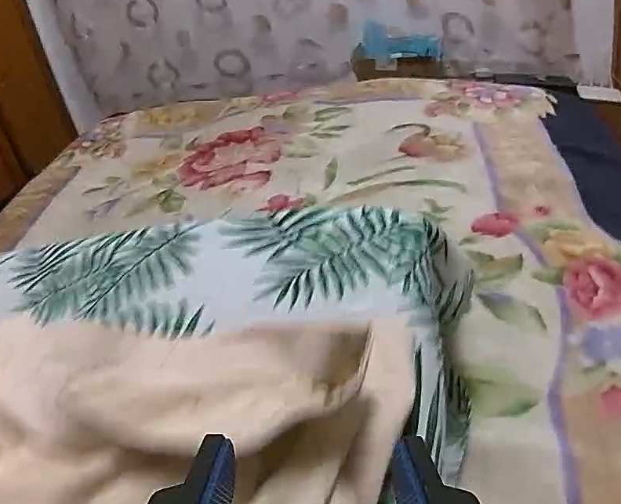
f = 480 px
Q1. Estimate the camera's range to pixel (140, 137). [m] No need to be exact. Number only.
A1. 1.32

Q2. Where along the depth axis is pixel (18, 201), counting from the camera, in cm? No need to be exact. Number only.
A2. 113

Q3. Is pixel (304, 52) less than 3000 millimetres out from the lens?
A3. Yes

